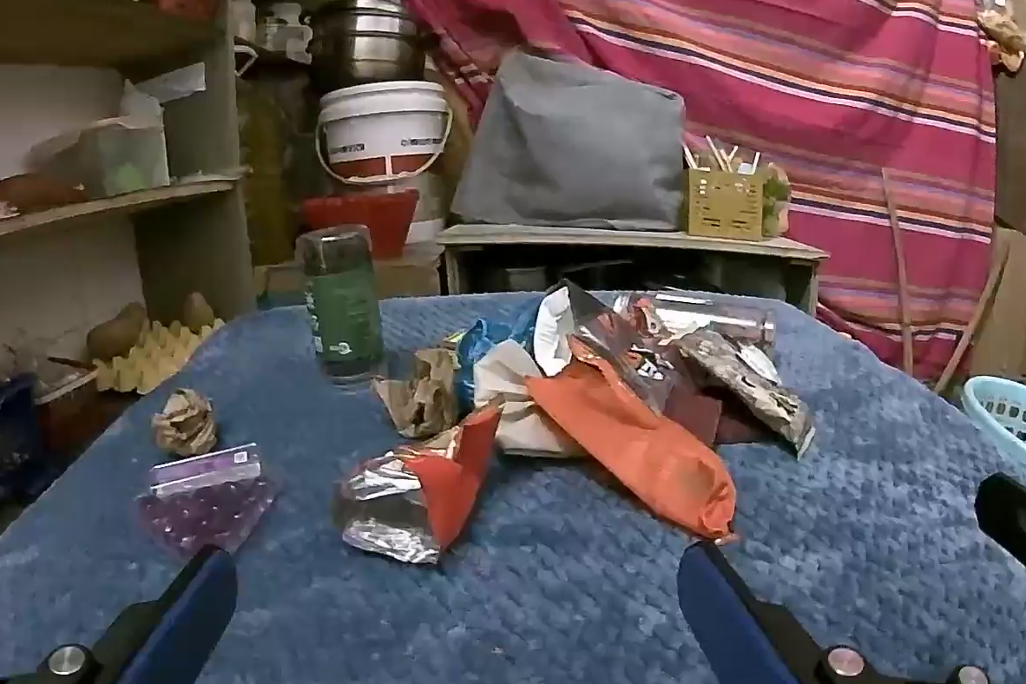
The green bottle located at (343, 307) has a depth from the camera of 39.2 cm.
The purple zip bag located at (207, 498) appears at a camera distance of 27.3 cm.
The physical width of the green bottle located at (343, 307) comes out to 5.6 cm.
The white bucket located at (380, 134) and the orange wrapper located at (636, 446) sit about 98.6 cm from each other.
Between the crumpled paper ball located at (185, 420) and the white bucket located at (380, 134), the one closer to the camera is the crumpled paper ball.
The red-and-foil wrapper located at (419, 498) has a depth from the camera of 21.5 cm.
